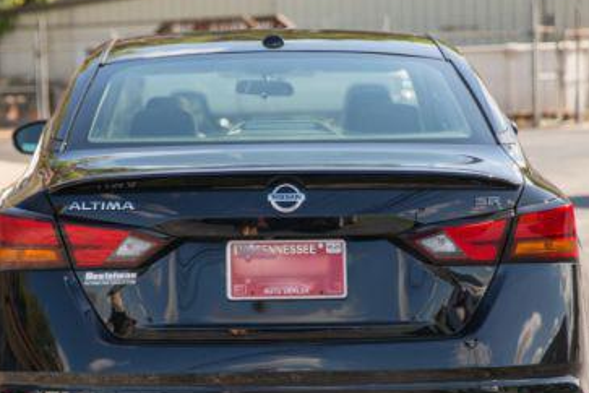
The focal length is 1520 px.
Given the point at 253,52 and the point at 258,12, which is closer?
the point at 253,52

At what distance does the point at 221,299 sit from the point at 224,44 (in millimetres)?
1544

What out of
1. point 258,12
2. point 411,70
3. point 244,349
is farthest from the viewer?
point 258,12

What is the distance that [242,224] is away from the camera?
13.1 feet

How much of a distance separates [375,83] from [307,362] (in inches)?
54.9

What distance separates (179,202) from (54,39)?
114 feet

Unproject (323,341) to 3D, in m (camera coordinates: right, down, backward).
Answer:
(0.08, 0.38, -3.95)

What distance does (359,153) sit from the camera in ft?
13.8

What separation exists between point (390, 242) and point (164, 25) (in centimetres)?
2726

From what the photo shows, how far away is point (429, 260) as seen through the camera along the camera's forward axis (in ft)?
13.2

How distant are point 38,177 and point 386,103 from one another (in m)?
1.20

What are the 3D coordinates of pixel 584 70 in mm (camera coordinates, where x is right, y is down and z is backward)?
(5646, -2442, -29888)

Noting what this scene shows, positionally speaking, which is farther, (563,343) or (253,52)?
(253,52)

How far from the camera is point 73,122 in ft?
15.5

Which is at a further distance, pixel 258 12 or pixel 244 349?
pixel 258 12

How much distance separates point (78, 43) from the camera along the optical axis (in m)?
37.6

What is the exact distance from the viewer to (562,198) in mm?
4259

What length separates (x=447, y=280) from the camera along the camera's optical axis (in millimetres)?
4018

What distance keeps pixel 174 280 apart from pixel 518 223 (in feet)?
3.06

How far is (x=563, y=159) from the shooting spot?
19.3 metres

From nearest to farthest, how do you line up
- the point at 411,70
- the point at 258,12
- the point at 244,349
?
1. the point at 244,349
2. the point at 411,70
3. the point at 258,12

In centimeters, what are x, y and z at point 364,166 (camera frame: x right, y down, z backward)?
(19, -8, -406)

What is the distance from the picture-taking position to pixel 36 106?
31.6 metres
